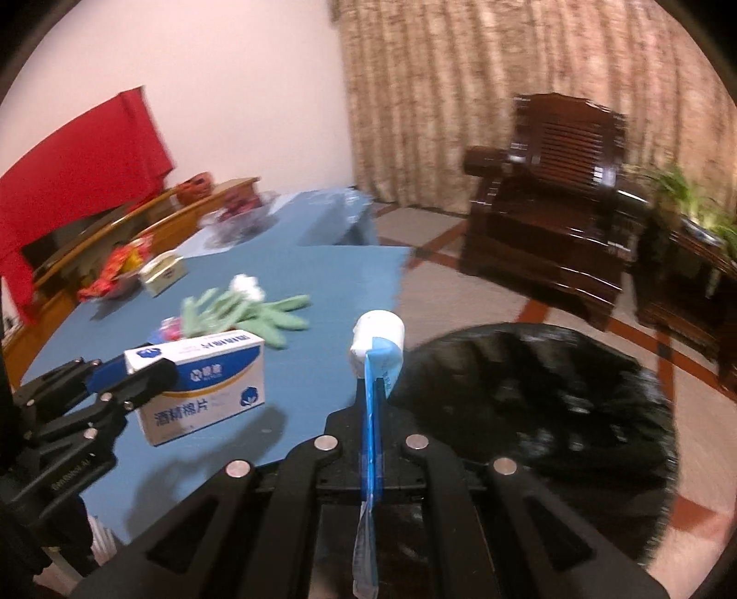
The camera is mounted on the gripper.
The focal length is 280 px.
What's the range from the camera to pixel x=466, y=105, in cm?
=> 153.6 cm
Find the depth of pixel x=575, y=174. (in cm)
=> 113.0 cm
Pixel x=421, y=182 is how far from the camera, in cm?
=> 216.3 cm
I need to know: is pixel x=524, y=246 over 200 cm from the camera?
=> no
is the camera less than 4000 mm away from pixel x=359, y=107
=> yes
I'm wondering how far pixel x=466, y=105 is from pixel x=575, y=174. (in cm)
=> 94.2 cm
